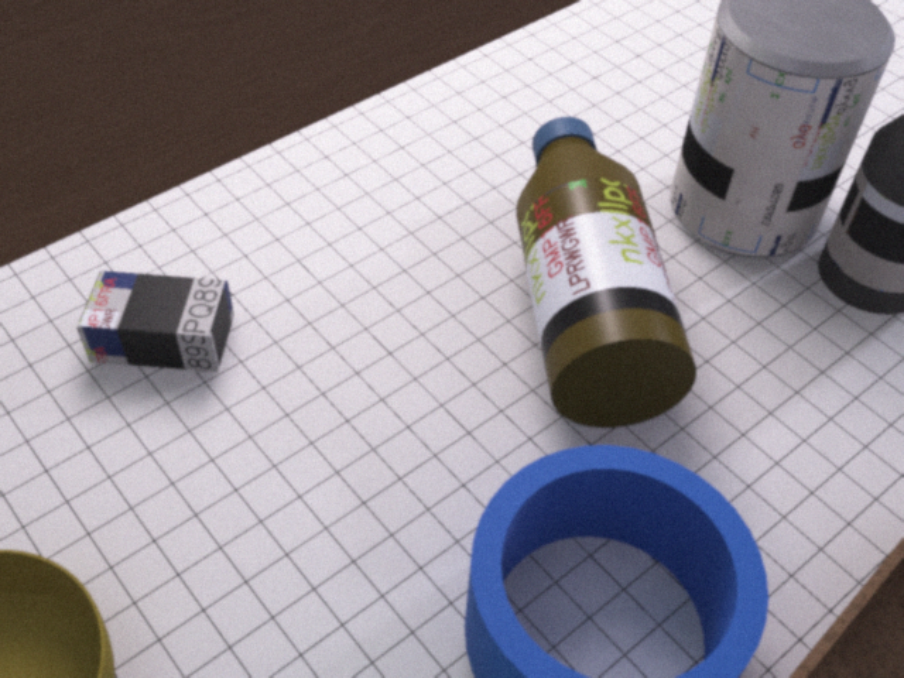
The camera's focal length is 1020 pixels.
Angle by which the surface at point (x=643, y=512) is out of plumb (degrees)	0
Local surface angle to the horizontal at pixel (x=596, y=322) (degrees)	25
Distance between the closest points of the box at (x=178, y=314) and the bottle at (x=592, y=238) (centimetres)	12.9
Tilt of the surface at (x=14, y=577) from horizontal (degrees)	83
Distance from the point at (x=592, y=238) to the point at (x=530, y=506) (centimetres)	12.0
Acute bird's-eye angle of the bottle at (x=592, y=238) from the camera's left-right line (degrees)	85
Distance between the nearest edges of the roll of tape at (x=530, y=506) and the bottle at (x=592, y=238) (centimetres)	3.9
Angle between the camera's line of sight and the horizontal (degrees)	50
